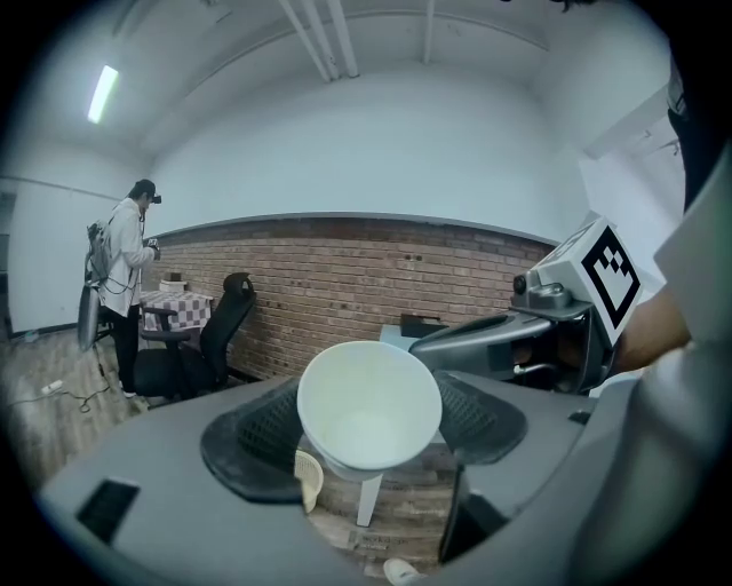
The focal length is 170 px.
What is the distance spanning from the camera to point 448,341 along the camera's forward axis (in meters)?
0.116

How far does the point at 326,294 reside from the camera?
3.721 ft

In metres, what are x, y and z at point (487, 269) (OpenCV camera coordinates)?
(0.764, -0.135, 0.981)

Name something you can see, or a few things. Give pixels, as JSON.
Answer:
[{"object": "cup", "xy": [368, 404]}]

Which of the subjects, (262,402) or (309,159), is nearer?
(262,402)

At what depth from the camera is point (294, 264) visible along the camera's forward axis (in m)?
1.157

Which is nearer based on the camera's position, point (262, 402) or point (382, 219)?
point (262, 402)

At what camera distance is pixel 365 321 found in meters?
1.106

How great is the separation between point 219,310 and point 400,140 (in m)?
1.689

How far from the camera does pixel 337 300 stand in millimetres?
1125

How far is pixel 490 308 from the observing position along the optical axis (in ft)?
3.246

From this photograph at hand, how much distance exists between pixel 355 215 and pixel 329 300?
567mm

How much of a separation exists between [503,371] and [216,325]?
54.75 inches

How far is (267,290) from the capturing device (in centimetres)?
120.0

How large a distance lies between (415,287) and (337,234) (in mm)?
614

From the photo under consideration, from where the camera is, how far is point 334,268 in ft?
3.667

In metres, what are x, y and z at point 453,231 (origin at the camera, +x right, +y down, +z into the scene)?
(0.535, -0.372, 1.001)

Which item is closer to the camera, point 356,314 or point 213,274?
point 356,314
